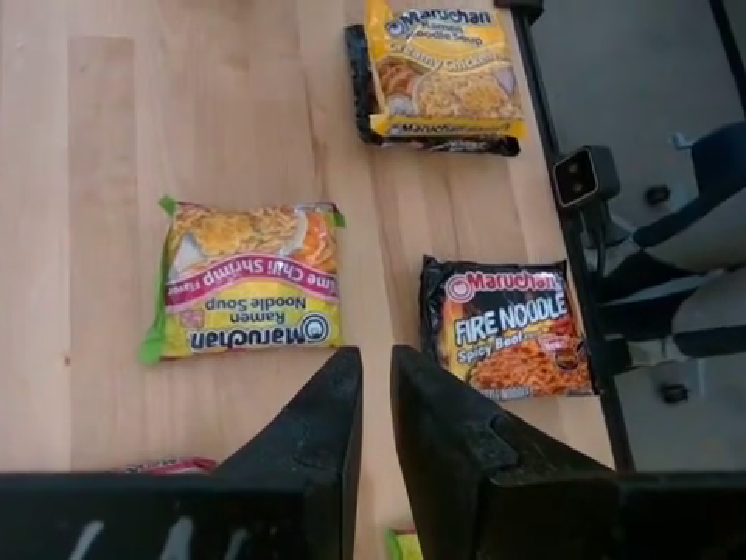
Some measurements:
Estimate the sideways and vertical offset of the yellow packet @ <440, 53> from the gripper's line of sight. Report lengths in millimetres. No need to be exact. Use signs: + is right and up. +74, +91
